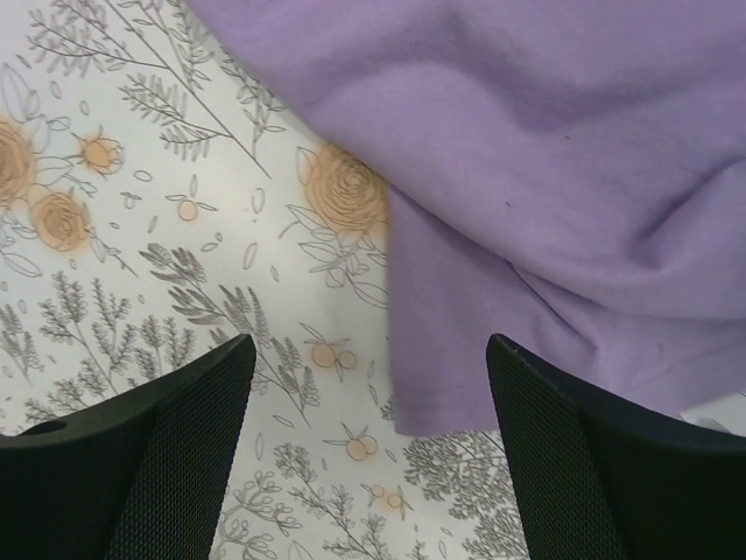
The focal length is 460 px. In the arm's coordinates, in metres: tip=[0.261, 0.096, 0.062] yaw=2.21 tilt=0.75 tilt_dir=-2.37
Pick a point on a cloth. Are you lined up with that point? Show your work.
Cloth: pixel (557, 145)
Where the gripper would land if lowered vertically: (385, 313)
Gap right in the picture ≈ 0.069 m
Gap up in the picture ≈ 0.071 m
Picture right, in the arm's axes = (cos(yaw), sin(yaw)) = (cos(2.21), sin(2.21)) = (-0.597, 0.803)
Picture up, in the arm's axes = (-sin(yaw), cos(yaw)) = (-0.803, -0.597)
Move = gap right × picture right + gap up × picture up = 0.069 × (-0.597, 0.803) + 0.071 × (-0.803, -0.597) = (-0.098, 0.013) m
Goal = tip + move = (0.261, 0.096) + (-0.098, 0.013) = (0.163, 0.109) m
Length of the move = √((-0.098)² + 0.013²) = 0.099 m
Lined up (within 0.02 m)? 0.099 ≥ 0.02, so no
